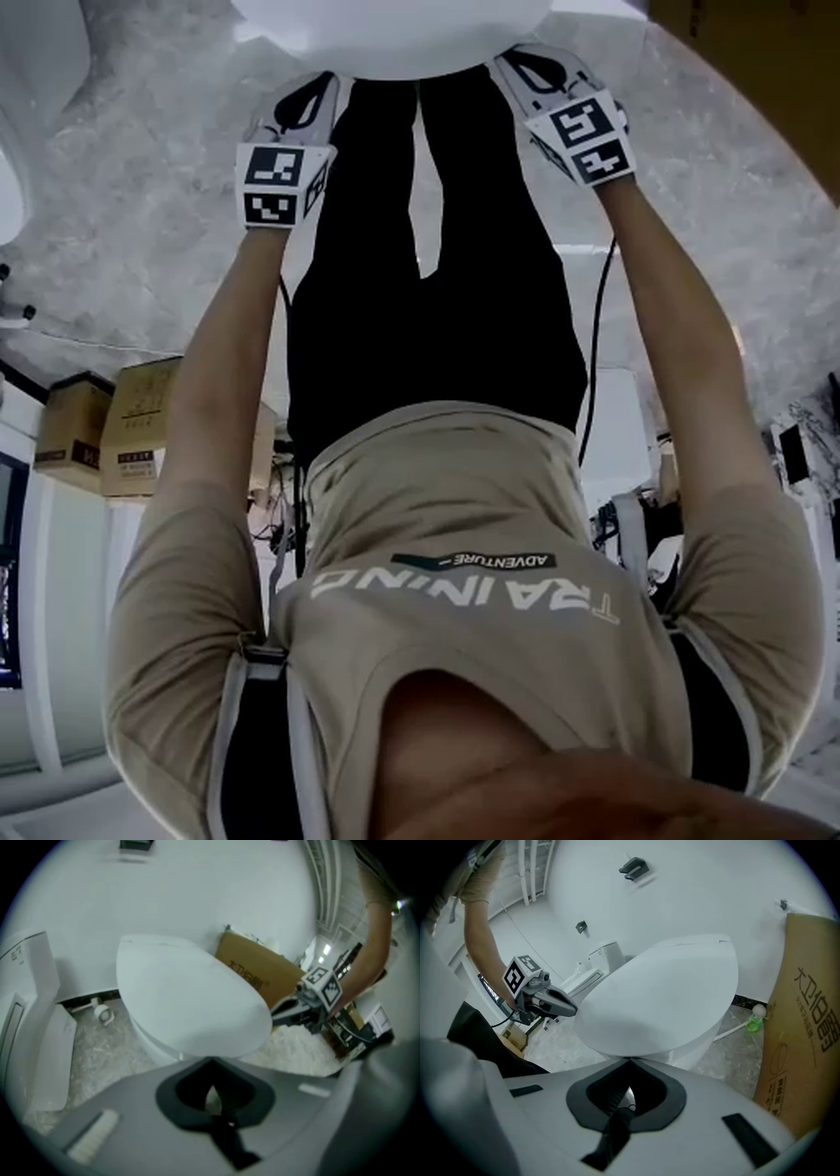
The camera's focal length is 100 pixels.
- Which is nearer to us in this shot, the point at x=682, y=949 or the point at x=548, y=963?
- The point at x=682, y=949 is closer to the camera.
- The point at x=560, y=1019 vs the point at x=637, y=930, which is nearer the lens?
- The nearer one is the point at x=637, y=930.
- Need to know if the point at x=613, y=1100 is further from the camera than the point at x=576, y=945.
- Nope.
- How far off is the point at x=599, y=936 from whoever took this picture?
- Looks like 43.6in.
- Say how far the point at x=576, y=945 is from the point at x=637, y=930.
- Close to 63.9in.
